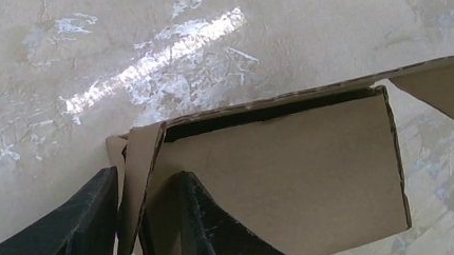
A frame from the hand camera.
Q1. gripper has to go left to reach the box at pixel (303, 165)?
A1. no

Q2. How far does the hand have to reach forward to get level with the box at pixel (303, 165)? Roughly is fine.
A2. 1 cm

